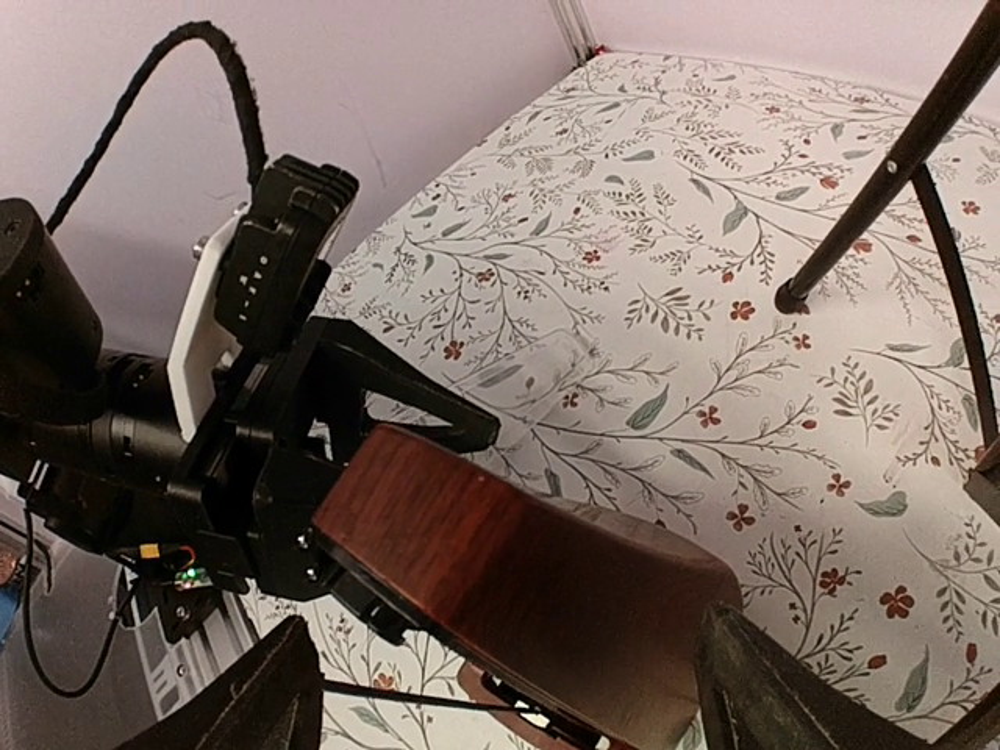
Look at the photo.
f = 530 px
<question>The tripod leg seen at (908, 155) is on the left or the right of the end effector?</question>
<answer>Right!</answer>
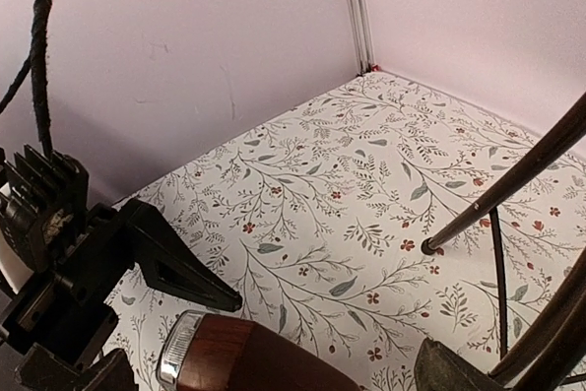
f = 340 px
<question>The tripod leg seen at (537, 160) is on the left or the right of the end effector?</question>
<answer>Right!</answer>
